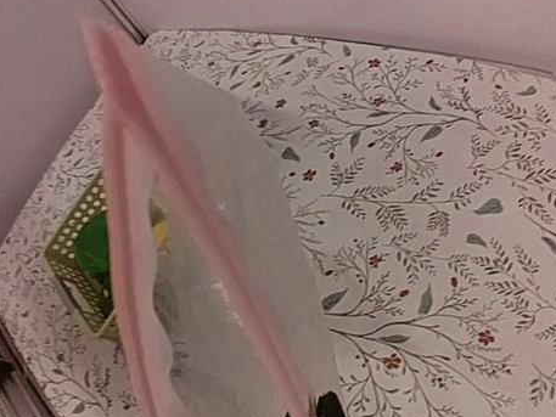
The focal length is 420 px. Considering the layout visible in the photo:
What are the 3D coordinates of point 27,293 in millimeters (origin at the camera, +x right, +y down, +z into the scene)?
(-432, 147, 617)

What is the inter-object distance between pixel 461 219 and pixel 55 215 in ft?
2.138

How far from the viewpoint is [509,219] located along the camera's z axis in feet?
1.214

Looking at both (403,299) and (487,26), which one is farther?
(487,26)

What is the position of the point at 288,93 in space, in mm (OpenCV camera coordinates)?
(14, -163, 572)

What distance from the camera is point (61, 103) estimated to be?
2.873 ft

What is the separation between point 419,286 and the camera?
0.380 m

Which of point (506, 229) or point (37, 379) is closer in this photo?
point (506, 229)

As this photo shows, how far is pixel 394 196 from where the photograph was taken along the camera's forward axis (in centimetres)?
43.5

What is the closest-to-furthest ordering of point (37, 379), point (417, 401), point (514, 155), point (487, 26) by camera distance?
point (417, 401), point (514, 155), point (487, 26), point (37, 379)

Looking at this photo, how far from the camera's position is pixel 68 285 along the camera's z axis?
52.5cm

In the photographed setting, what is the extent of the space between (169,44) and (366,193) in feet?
1.840

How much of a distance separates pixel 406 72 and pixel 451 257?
0.261 m

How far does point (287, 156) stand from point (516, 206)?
0.917ft

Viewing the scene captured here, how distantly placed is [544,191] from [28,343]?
0.743 m

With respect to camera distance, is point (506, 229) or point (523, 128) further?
point (523, 128)

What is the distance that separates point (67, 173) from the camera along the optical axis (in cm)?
71.9

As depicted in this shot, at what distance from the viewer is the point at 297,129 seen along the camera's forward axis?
53.3 centimetres

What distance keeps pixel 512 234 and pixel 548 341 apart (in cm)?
11.2

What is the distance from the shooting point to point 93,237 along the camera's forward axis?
0.502m

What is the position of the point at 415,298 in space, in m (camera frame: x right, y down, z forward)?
(0.131, 0.087, 0.377)

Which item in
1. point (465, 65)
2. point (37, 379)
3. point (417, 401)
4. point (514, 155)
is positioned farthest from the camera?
point (37, 379)

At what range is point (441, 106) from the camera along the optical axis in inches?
18.20
